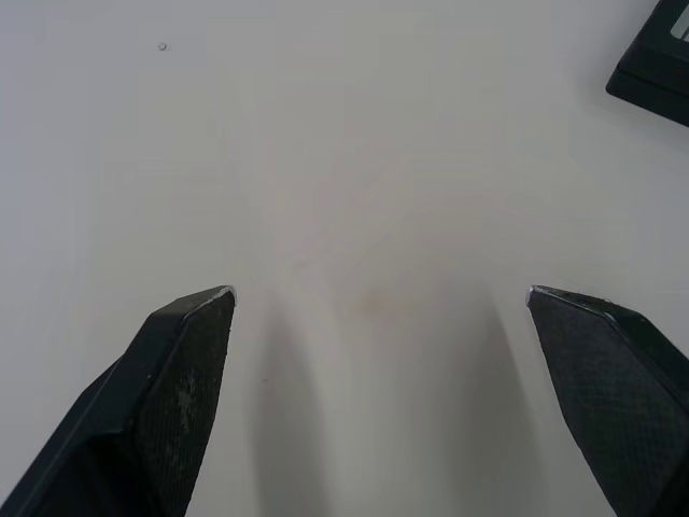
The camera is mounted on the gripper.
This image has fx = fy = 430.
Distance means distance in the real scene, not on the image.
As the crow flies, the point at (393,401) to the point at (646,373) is 6.3 cm.
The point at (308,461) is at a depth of 11.1 cm.
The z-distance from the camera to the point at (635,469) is 6.4 cm.
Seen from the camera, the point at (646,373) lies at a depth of 6.2 cm.
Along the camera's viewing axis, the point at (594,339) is 7.4 cm out.
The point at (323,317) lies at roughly 12.4 cm from the camera.
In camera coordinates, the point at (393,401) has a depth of 11.2 cm.
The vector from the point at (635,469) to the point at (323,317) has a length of 7.9 cm.
